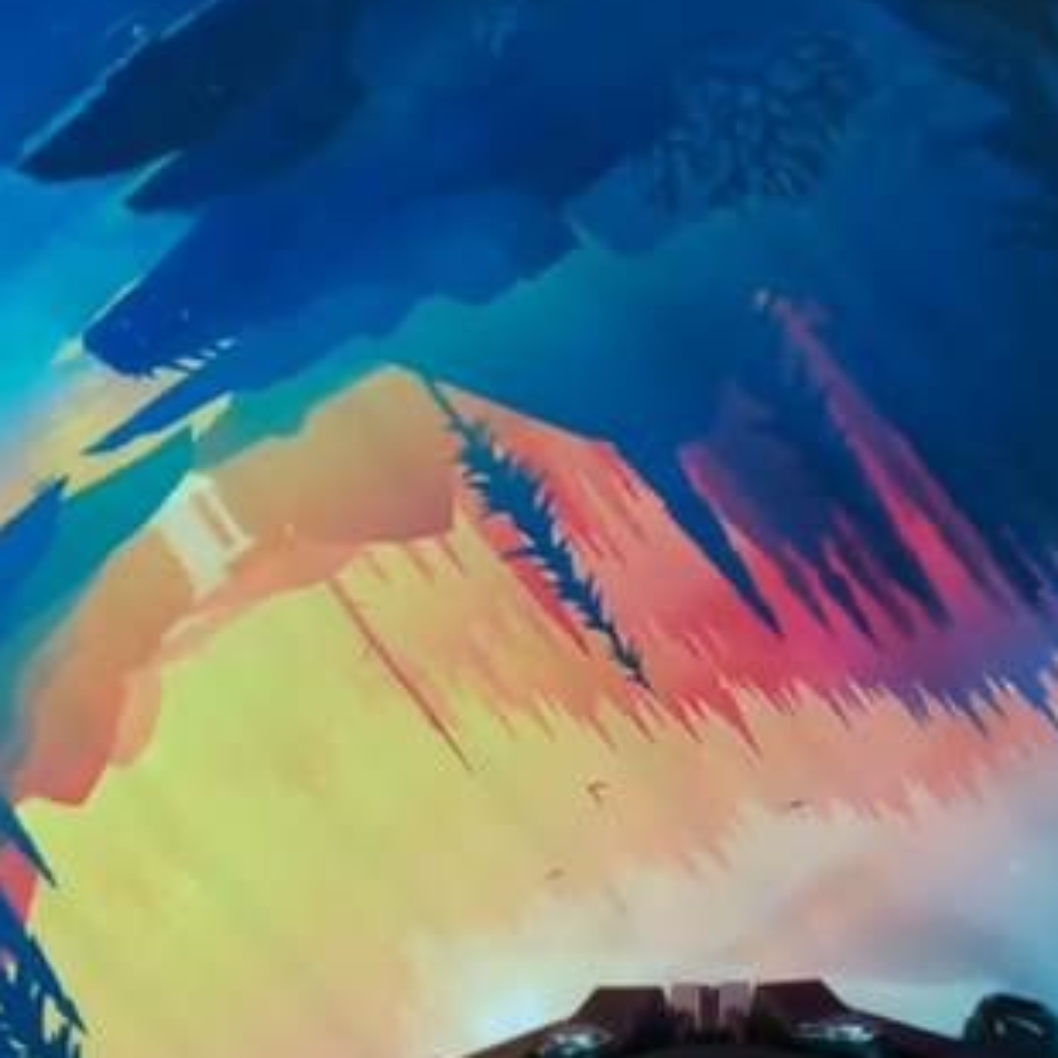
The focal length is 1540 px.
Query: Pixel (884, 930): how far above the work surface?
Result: 0.0cm
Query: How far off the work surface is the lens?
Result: 46.2cm
